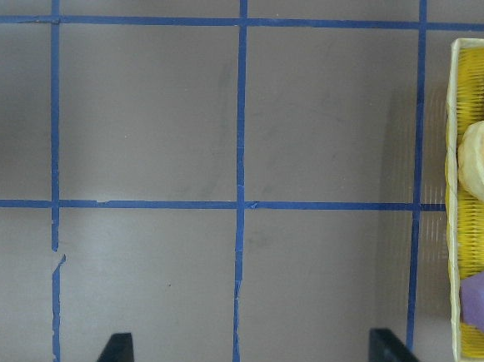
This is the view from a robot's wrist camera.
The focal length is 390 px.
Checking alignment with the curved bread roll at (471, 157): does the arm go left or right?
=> Right, no doubt.
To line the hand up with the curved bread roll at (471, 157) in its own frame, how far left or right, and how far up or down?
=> It's 0.290m to the right and 0.078m up in the gripper's frame.
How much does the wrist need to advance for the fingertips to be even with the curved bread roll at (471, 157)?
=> I'd say 0.320m.
